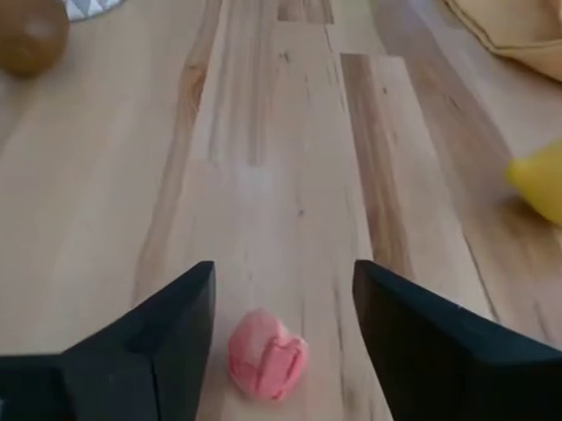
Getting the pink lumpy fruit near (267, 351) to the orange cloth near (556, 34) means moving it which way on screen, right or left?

Right.

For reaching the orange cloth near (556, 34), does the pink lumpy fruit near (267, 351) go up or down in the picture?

Up.

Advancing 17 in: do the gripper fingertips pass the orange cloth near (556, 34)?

Yes.

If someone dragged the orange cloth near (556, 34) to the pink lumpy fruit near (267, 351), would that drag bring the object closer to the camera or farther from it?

Closer.

